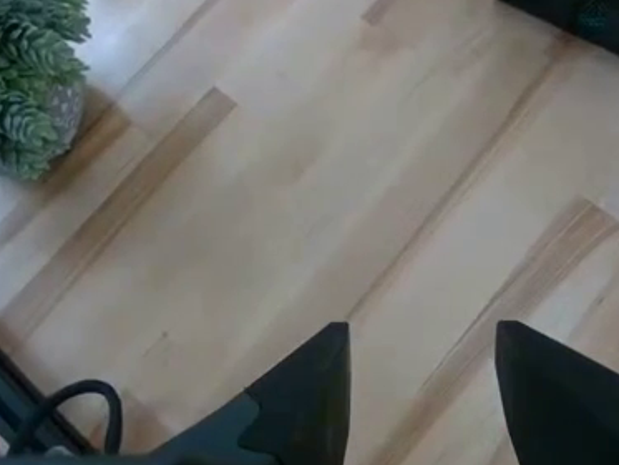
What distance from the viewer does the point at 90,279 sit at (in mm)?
339

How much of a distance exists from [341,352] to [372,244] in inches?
8.68

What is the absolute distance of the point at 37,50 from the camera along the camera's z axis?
0.278 m

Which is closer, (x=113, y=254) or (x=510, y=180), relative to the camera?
(x=510, y=180)

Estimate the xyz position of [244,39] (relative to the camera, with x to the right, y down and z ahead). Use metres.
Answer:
(-0.041, -0.128, 0.368)

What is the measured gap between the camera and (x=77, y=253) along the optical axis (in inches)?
13.61

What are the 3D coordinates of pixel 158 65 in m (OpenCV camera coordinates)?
(-0.099, -0.111, 0.375)

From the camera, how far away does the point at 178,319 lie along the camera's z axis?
320 millimetres

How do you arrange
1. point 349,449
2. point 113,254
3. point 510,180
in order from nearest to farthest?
1. point 349,449
2. point 510,180
3. point 113,254

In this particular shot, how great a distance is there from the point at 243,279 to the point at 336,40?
0.166 meters

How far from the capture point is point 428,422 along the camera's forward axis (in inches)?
10.77

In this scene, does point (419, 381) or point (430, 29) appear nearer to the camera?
point (419, 381)

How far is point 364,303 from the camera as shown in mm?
300

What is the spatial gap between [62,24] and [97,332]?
171 millimetres

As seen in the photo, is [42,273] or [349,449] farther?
[42,273]

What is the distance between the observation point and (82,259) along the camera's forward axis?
344 millimetres

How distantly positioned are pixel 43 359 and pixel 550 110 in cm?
33.3

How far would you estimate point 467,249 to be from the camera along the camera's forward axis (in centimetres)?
29.6

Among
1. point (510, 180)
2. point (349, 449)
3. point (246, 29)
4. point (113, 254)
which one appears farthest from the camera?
point (246, 29)

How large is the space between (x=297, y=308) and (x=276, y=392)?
0.234m

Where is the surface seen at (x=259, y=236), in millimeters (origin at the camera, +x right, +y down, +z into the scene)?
(-28, 3, 324)

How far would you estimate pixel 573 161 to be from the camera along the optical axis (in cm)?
29.8

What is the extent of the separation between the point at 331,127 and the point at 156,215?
0.392 ft
